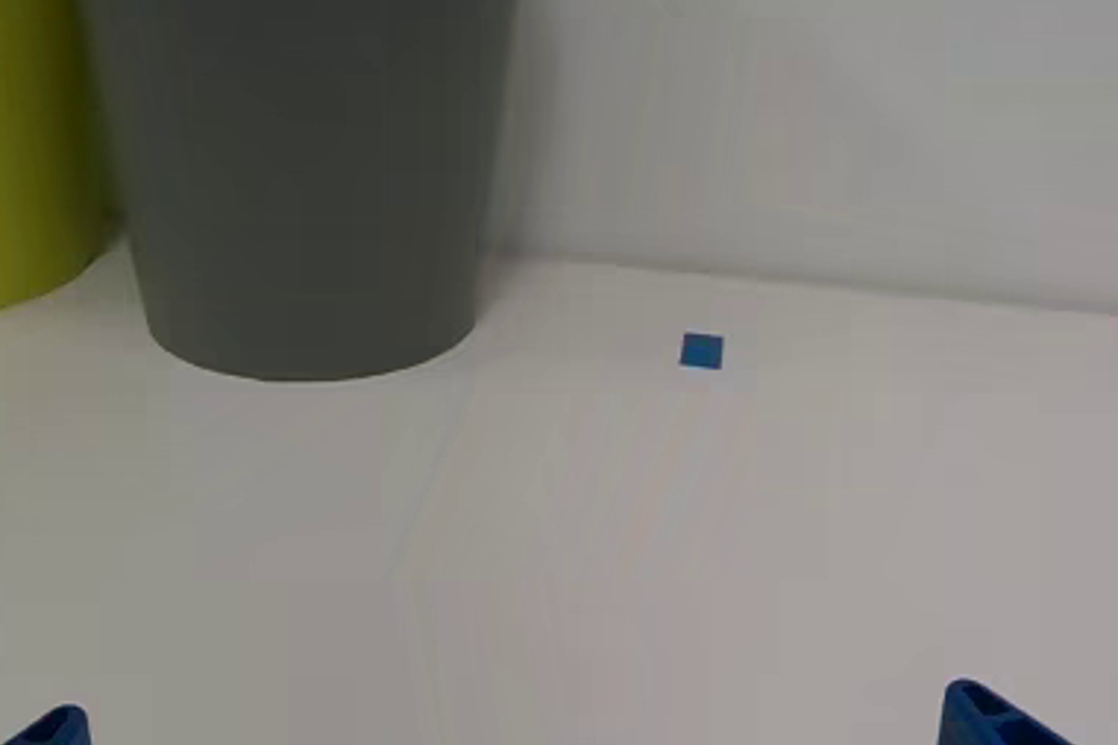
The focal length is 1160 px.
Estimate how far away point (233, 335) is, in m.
0.49
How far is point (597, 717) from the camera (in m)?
0.32
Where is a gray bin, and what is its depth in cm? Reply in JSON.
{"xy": [300, 63], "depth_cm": 42.8}
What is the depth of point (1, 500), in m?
0.40
